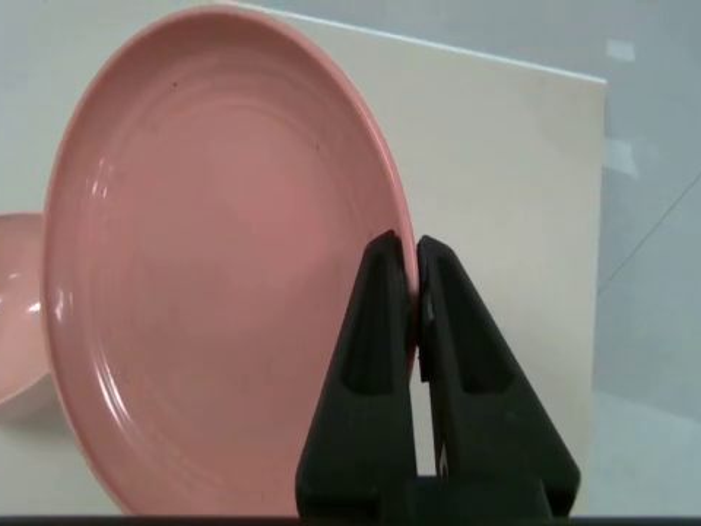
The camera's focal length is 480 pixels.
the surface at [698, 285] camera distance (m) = 0.777
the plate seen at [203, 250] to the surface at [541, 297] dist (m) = 0.292
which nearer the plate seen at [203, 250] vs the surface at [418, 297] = surface at [418, 297]
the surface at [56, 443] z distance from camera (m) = 0.328
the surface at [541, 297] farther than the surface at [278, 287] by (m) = 0.219
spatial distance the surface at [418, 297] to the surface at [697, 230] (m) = 0.768
